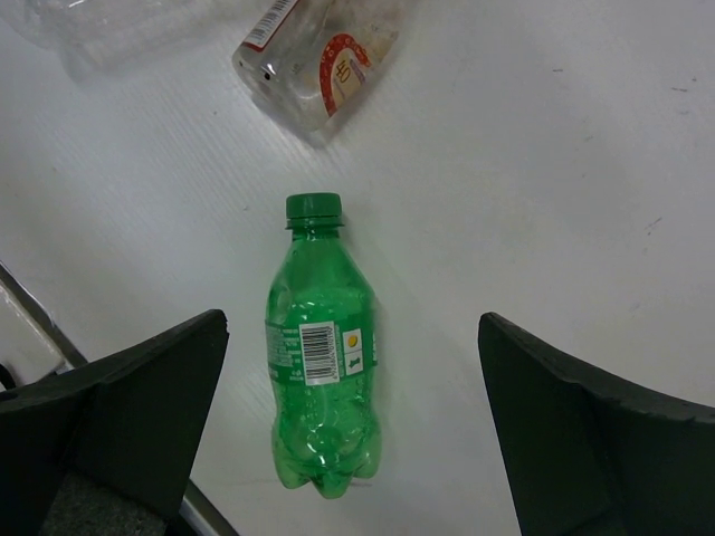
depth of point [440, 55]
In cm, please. approximately 26.4 cm
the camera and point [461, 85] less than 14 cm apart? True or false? false
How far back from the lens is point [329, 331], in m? approximately 0.215 m
